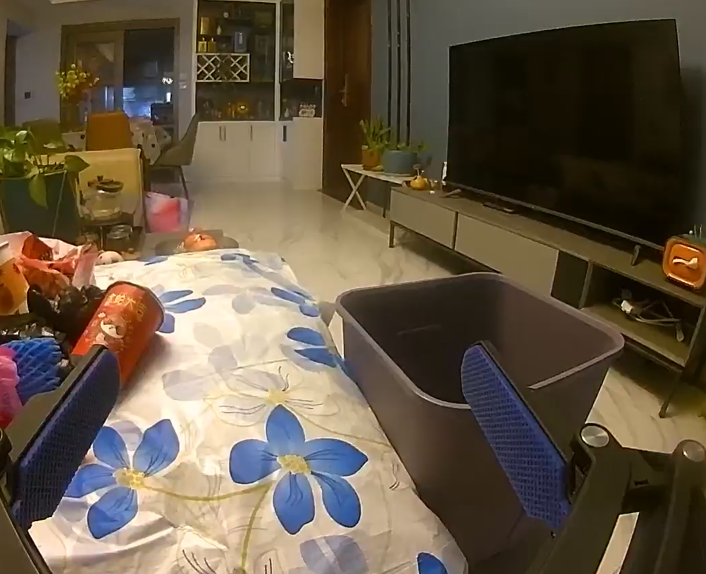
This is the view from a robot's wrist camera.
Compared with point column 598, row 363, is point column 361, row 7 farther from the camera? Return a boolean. True
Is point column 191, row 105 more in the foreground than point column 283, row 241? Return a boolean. False
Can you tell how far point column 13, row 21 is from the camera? Around 2.76 meters.
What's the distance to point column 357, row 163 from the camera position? Around 3.94 meters.
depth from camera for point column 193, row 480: Around 0.24 meters.
